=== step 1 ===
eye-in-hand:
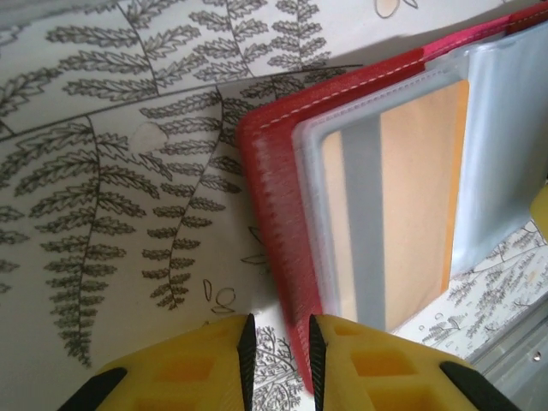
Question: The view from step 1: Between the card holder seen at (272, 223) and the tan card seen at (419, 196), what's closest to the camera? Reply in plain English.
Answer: The card holder sits closer.

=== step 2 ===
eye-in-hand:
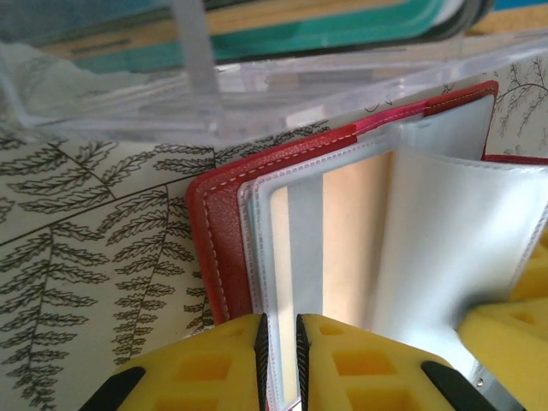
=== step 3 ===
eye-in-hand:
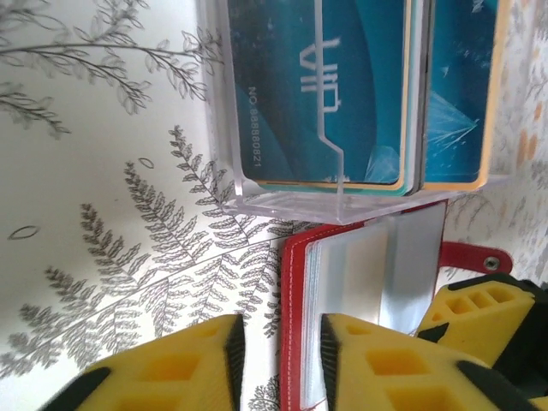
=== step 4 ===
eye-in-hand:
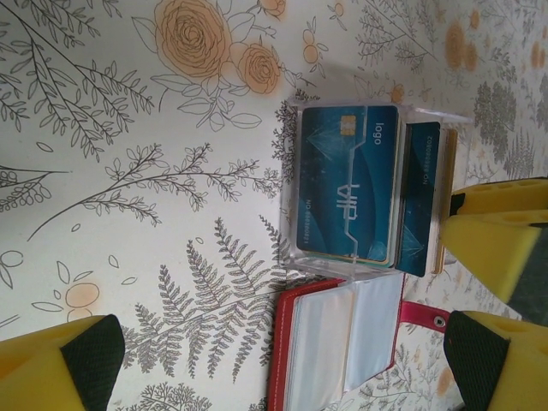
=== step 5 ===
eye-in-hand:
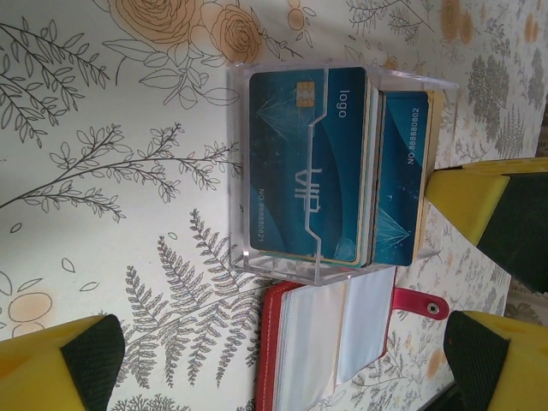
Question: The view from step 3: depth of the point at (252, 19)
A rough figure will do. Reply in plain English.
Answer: I'd estimate 11 cm.

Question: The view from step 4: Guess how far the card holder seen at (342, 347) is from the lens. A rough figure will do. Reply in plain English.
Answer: The depth is 26 cm.

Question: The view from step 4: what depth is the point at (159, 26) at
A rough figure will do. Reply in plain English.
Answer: Somewhere near 15 cm.

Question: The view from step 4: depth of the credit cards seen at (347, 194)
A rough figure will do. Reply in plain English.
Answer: The credit cards seen at (347, 194) sits about 19 cm away.

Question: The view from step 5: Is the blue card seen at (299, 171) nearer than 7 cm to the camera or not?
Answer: no

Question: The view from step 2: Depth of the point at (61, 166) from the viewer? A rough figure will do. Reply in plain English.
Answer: Around 6 cm.

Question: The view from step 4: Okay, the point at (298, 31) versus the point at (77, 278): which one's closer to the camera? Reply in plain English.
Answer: The point at (77, 278) is closer.

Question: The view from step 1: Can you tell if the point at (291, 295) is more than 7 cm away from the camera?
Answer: yes

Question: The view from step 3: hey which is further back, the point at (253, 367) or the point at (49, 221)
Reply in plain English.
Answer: The point at (253, 367), I'd say.

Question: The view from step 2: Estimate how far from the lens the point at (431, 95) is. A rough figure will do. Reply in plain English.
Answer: It's 13 cm away.

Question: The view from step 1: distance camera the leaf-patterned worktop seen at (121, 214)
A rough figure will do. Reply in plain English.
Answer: Depth: 7 cm.

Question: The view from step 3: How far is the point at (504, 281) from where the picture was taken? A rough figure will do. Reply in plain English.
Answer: 18 cm or so.

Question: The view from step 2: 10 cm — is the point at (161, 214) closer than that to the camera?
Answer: yes

